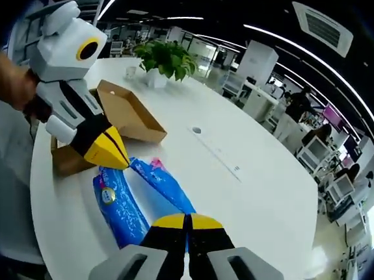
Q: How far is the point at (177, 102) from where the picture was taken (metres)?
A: 0.695 m.
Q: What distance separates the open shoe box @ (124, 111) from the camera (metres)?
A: 0.410 m.
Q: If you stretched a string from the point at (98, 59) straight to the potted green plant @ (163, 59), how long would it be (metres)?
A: 1.174 m.
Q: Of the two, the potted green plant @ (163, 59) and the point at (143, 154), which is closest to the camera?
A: The point at (143, 154).
